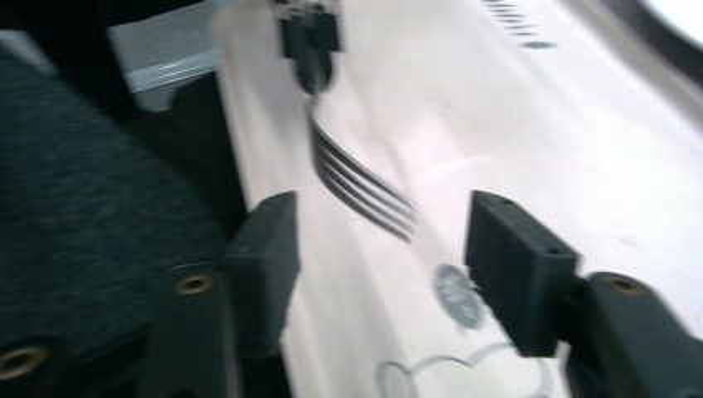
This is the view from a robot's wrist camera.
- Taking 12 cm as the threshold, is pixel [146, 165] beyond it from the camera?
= yes
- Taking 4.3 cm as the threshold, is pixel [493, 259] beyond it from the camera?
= yes
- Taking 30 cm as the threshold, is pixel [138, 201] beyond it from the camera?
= no
